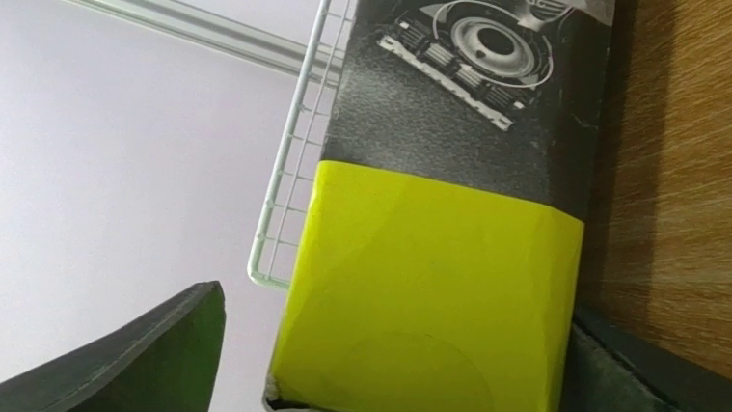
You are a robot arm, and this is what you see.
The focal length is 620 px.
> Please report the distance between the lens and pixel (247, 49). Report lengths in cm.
71.0 centimetres.
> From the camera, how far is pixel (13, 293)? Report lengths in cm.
66.2 centimetres.
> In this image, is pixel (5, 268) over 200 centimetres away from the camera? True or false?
False.
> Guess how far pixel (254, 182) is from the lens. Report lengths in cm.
72.7 centimetres.
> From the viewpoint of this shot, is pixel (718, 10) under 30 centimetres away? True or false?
True.
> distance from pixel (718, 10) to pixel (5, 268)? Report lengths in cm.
71.3 centimetres.
